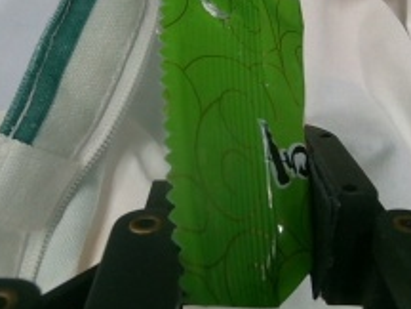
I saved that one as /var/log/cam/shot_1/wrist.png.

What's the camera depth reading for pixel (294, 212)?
9 centimetres.

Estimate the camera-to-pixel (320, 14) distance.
22 centimetres.

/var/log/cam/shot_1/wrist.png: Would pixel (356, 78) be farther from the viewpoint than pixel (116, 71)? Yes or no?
Yes.

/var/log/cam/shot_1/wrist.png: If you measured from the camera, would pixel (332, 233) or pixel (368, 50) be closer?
Pixel (332, 233).

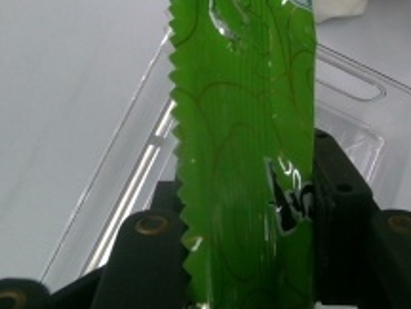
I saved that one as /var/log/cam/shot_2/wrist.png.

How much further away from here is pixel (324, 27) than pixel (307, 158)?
21 centimetres.

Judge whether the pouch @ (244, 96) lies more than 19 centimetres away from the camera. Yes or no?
No.

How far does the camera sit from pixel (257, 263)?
8 centimetres.

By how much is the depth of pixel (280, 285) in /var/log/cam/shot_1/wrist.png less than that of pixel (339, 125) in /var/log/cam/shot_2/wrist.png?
21 centimetres.

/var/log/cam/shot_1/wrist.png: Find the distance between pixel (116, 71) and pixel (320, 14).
14 centimetres.

